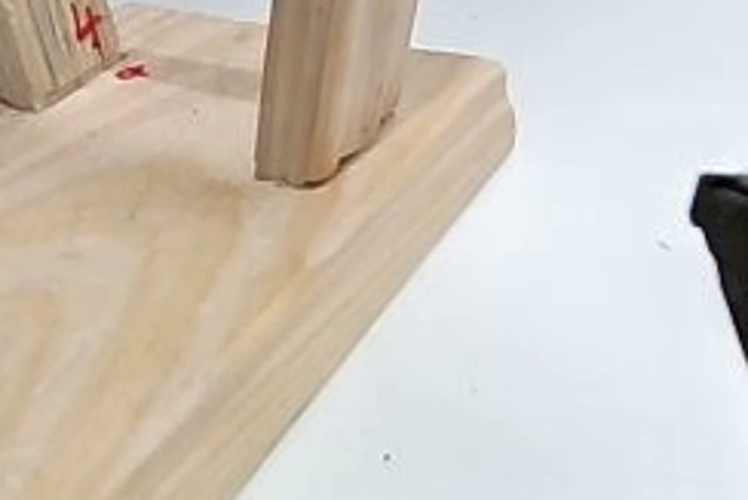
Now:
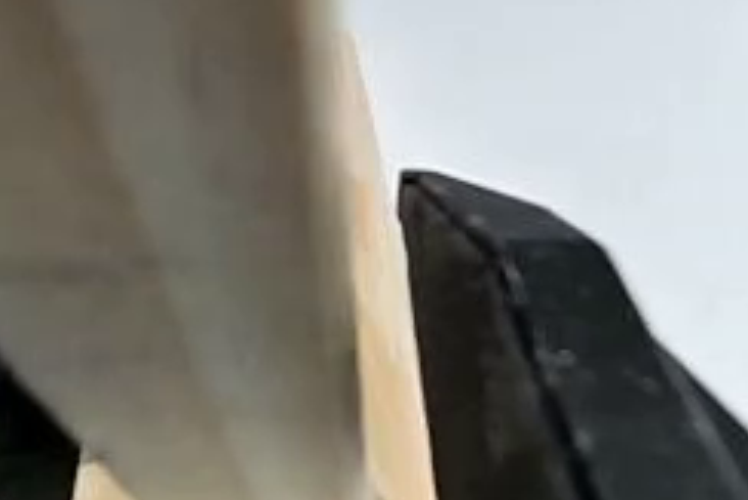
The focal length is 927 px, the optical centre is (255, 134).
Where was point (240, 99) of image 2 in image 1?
moved
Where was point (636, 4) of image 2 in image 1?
hidden
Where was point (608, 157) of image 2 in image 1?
hidden
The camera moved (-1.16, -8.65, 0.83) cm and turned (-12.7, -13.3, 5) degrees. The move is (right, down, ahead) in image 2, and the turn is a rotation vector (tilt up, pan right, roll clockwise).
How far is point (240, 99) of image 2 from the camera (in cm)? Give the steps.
Same point in image 1: it moved, so can't triangulate
Depth ≈ 5.2 cm
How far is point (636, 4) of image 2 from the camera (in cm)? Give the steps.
Same point in image 1: hidden, so can't triangulate
Depth ≈ 30.0 cm
